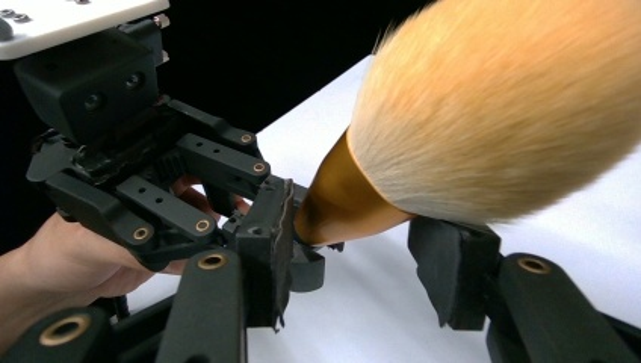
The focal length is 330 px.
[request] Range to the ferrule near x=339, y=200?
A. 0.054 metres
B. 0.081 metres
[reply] B
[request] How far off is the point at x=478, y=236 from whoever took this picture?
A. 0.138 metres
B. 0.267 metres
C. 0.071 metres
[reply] C
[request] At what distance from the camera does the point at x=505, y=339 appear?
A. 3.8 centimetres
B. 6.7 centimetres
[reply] B
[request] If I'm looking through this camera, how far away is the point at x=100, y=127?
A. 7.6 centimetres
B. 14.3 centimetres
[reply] B
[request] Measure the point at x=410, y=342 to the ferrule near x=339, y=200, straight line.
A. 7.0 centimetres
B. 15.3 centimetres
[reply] B
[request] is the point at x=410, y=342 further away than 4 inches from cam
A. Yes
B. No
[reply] A
